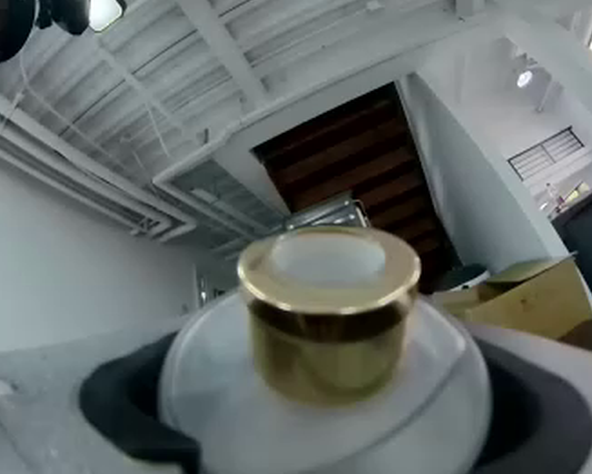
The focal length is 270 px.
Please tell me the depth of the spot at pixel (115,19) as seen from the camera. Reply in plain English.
From the viewpoint of this photo, the spot at pixel (115,19) is 0.9m away.
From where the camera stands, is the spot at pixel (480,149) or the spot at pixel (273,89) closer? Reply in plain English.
From the camera's viewpoint, the closer of the spot at pixel (480,149) and the spot at pixel (273,89) is the spot at pixel (480,149).
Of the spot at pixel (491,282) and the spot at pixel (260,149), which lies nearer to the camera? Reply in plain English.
When the spot at pixel (491,282) and the spot at pixel (260,149) are compared by distance to the camera, the closer is the spot at pixel (491,282).
